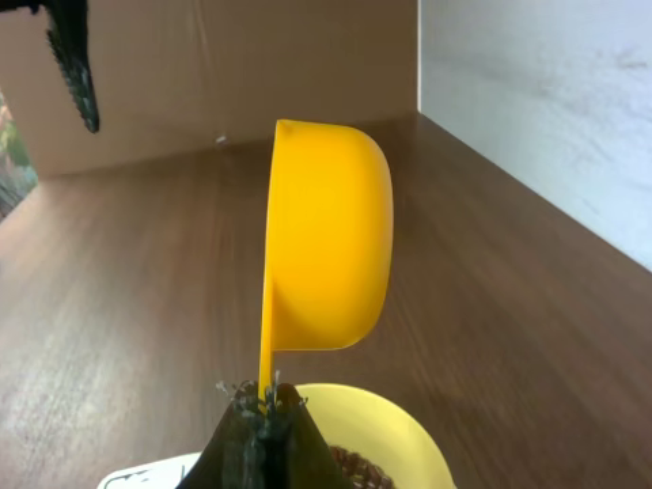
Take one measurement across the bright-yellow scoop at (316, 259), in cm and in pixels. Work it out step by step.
Physical span ~ 2.9 cm
Edge pixels: (265, 257), (388, 263)
Span in the image = sqrt((388 - 265)**2 + (263 - 257)**2) = 123 px
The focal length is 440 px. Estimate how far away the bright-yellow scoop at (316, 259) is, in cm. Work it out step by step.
Depth = focal length * physical span / span in the image = 440 * 2.9 / 123 = 10.4 cm
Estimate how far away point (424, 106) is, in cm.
89.2
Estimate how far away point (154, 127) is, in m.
0.89
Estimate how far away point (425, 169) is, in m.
0.68
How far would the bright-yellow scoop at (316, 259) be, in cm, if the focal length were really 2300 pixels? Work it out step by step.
Depth = focal length * physical span / span in the image = 2300 * 2.9 / 123 = 54.2 cm
